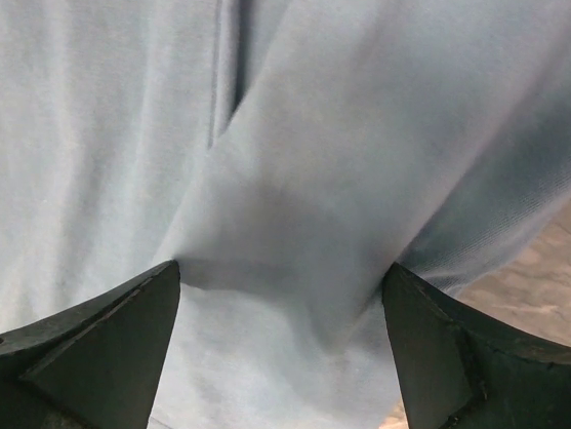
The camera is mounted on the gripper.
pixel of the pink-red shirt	Pink-red shirt not found
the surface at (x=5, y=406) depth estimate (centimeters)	6.1
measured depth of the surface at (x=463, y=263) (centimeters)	13.3
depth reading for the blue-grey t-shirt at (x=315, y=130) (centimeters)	12.5
